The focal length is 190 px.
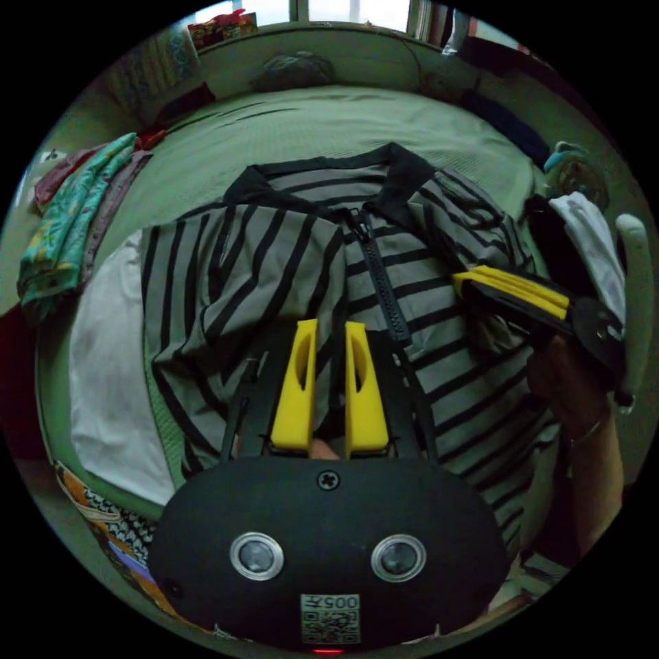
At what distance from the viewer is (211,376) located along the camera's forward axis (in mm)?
150

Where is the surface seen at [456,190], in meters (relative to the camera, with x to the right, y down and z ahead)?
(0.169, -0.196, 0.184)

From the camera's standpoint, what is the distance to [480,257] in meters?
0.172

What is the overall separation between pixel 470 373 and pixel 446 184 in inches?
9.78

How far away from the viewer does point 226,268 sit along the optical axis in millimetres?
165

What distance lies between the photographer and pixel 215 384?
150 mm

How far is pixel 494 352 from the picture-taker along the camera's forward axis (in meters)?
0.168

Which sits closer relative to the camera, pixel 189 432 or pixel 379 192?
pixel 189 432

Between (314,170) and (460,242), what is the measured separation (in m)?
0.202

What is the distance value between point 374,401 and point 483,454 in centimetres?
19.8

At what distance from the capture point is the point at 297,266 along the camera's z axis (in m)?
0.170

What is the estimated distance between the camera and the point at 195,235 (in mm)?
165

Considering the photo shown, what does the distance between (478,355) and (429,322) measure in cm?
7.1

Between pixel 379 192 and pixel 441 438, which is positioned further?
pixel 379 192

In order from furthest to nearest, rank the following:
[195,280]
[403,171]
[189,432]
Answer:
[403,171] → [195,280] → [189,432]

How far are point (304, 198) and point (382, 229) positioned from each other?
0.096m

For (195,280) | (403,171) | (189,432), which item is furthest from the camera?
(403,171)

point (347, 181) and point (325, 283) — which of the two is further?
point (347, 181)

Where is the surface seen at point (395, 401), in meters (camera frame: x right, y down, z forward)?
(0.026, 0.028, 0.075)

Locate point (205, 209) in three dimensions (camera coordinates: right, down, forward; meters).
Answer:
(-0.151, -0.150, 0.171)

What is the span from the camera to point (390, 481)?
0.045m

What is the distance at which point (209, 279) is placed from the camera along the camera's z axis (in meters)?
0.161

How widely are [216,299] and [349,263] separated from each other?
130 millimetres
